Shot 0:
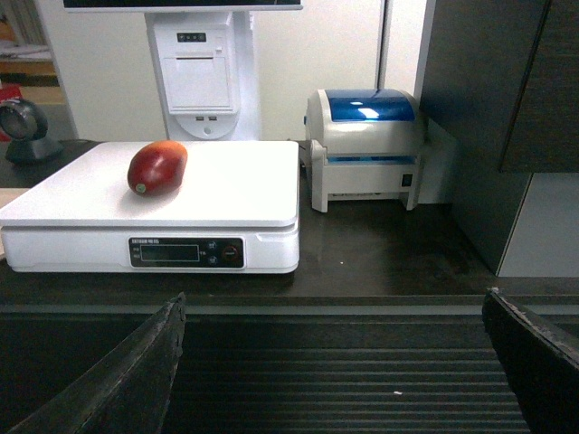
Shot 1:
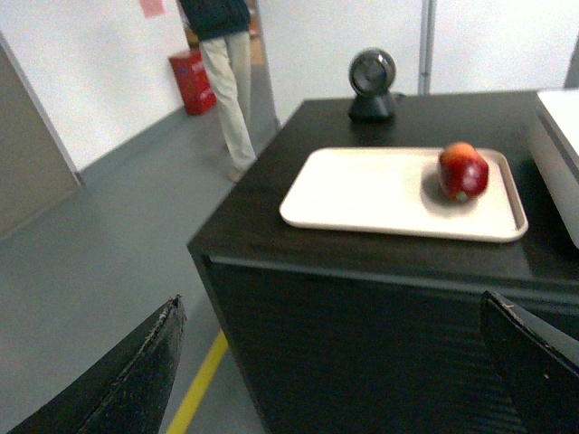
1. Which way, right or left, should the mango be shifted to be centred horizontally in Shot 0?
right
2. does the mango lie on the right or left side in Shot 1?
right
